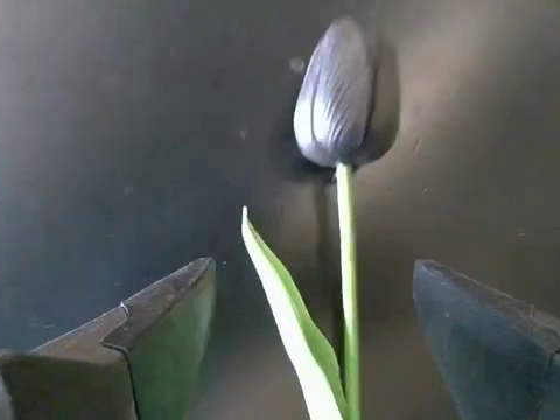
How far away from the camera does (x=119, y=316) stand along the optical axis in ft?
0.228

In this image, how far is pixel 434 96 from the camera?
14.5 centimetres

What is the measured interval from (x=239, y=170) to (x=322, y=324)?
64 millimetres

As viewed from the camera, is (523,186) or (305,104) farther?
(523,186)

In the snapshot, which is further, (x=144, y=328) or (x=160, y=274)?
(x=160, y=274)

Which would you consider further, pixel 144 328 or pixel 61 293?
pixel 61 293

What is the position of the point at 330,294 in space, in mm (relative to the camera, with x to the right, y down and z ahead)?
(19, 31, 140)

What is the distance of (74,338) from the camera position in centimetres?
6.2

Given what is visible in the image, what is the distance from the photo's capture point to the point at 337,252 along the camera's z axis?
0.140m

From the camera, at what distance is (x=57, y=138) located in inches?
5.35

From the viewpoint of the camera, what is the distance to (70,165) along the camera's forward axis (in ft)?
0.445

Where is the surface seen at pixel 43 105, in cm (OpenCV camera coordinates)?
(-8.5, -3.8, 13.6)

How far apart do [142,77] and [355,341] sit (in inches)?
4.67

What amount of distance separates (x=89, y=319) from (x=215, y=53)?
0.107 m

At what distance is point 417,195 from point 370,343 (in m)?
0.059

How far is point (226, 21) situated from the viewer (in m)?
0.141

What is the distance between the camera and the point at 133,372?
60 mm

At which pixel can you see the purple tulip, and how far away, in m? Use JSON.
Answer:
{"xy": [335, 95], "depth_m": 0.109}
